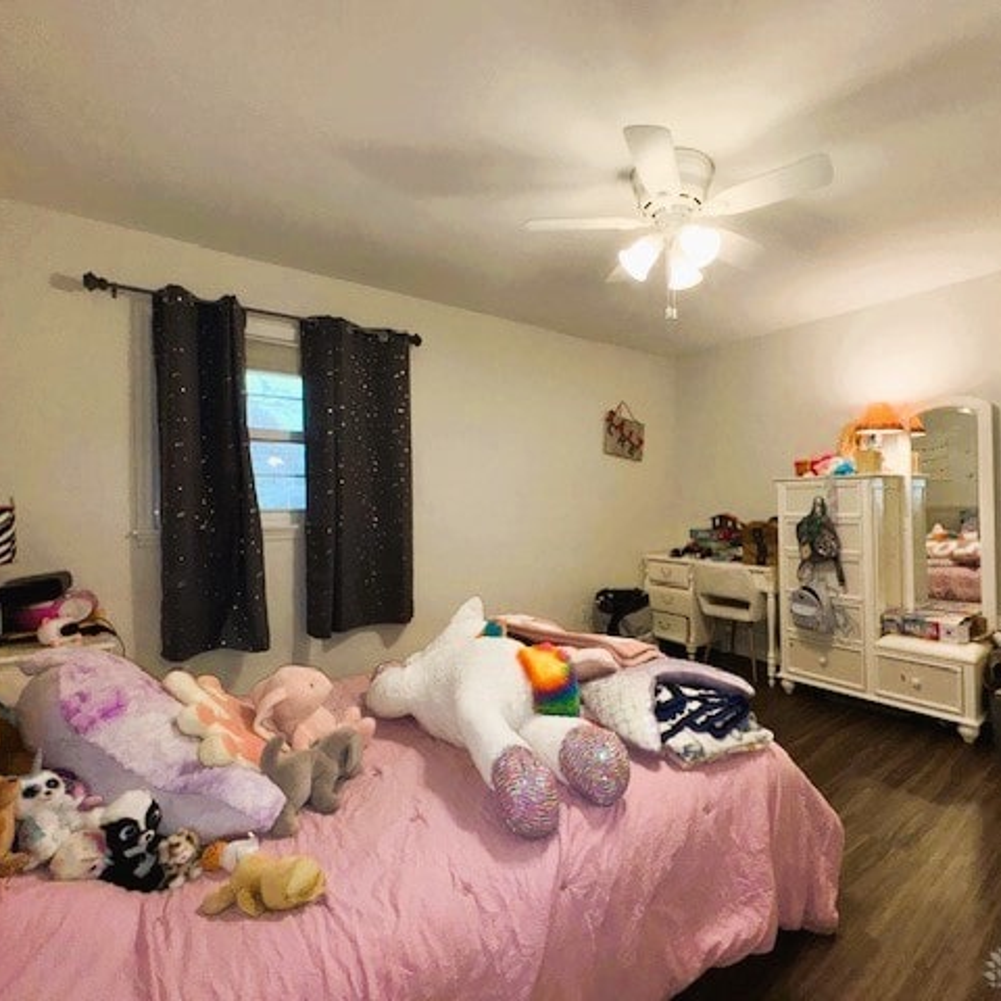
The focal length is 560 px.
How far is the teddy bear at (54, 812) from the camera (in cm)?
103.4
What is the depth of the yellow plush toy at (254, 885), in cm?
94.6
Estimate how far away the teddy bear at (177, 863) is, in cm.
103.7
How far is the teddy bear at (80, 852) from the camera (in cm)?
100.1
